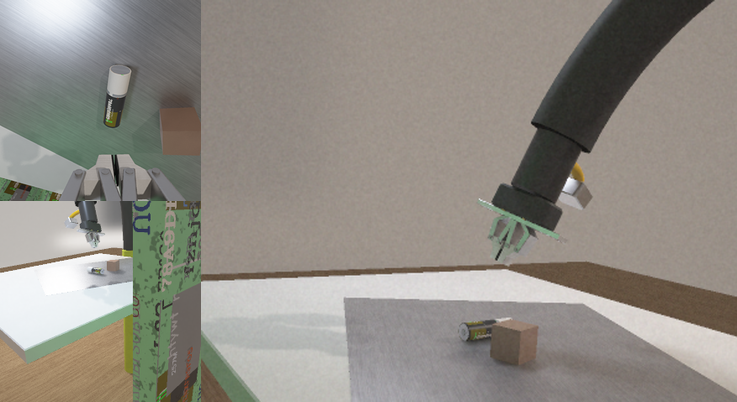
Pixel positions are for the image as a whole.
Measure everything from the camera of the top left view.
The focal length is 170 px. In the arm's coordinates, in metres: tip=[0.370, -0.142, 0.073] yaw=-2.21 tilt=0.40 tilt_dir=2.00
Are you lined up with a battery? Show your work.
Battery: pixel (116, 95)
Going straight down, the gripper lands at: (122, 101)
Offset right in the image ≈ -0.007 m
Offset up in the image ≈ 0.009 m
Image right, in the arm's axes = (cos(yaw), sin(yaw)) = (cos(-2.21), sin(-2.21)) = (-0.597, -0.803)
Image up, in the arm's axes = (-sin(yaw), cos(yaw)) = (0.803, -0.597)
Move = offset right × image right + offset up × image up = -0.007 × (-0.597, -0.803) + 0.009 × (0.803, -0.597) = (0.011, 0.000) m
Goal = tip + move = (0.370, -0.142) + (0.011, 0.000) = (0.381, -0.142) m
Length of the move = √(0.011² + 0.000²) = 0.011 m
Lined up (within 0.02 m)? 0.011 < 0.02, so yes
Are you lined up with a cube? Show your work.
Cube: pixel (180, 131)
Going straight down, the gripper lands at: (122, 101)
Offset right in the image ≈ 0.058 m
Offset up in the image ≈ -0.016 m
Image right, in the arm's axes = (cos(yaw), sin(yaw)) = (cos(-2.21), sin(-2.21)) = (-0.597, -0.803)
Image up, in the arm's axes = (-sin(yaw), cos(yaw)) = (0.803, -0.597)
Move = offset right × image right + offset up × image up = 0.058 × (-0.597, -0.803) + (-0.016) × (0.803, -0.597) = (-0.047, -0.037) m
Goal = tip + move = (0.370, -0.142) + (-0.047, -0.037) = (0.323, -0.179) m
Length of the move = √((-0.047)² + (-0.037)²) = 0.060 m
Lined up (within 0.02 m)? 0.060 ≥ 0.02, so no
